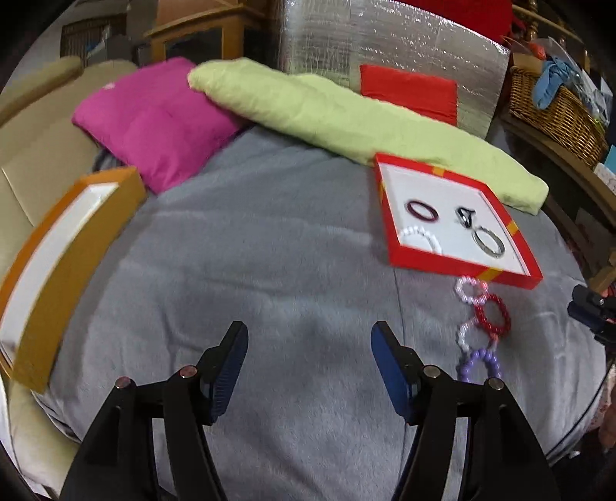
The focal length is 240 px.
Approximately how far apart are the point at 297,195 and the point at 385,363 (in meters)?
0.28

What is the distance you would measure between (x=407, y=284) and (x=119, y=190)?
1.340 ft

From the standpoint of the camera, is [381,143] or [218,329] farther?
[381,143]

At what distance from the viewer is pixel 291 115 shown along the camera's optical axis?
0.37m

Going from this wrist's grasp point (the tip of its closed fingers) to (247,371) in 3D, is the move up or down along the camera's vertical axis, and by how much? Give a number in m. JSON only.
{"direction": "down", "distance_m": 0.050}

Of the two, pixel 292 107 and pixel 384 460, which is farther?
pixel 292 107

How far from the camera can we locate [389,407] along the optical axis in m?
0.16

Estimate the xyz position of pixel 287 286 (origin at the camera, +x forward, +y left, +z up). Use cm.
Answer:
(22.6, 2.0, -2.1)

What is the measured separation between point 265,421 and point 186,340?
0.317ft

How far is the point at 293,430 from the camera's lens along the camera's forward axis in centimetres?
14.4

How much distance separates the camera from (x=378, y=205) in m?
0.33

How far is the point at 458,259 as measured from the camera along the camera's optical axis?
0.23 meters

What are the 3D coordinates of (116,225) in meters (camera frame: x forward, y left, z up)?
(0.264, 0.284, 0.059)

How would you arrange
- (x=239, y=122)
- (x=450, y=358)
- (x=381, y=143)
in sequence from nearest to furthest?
1. (x=450, y=358)
2. (x=381, y=143)
3. (x=239, y=122)

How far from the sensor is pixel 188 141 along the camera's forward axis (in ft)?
1.13

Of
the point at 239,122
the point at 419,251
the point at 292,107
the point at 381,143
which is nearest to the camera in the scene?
the point at 419,251

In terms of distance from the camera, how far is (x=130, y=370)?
0.510 ft

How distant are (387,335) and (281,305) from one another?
128mm

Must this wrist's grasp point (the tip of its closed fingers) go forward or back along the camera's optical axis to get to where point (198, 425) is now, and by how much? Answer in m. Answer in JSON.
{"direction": "back", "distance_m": 0.081}

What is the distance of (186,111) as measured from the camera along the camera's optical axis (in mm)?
337

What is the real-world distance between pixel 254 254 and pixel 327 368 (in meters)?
0.14

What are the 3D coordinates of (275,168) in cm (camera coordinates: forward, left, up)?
(37.7, 5.4, 16.3)

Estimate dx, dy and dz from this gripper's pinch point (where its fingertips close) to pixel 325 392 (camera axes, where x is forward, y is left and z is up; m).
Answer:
(0.034, -0.015, -0.064)

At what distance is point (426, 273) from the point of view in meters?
0.25

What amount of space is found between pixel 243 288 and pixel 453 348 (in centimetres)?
21.4

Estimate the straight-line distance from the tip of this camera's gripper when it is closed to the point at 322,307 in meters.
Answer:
0.08

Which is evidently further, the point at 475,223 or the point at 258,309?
the point at 475,223
